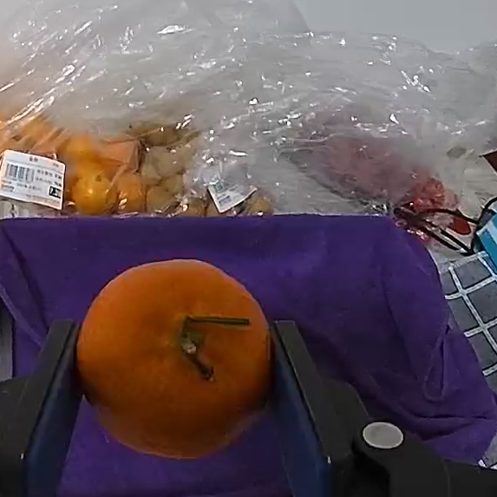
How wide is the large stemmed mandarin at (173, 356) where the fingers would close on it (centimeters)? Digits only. 3.8
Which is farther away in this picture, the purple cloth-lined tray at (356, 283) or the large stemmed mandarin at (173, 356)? purple cloth-lined tray
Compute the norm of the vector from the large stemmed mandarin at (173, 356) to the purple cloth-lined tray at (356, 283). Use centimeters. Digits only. 35.1
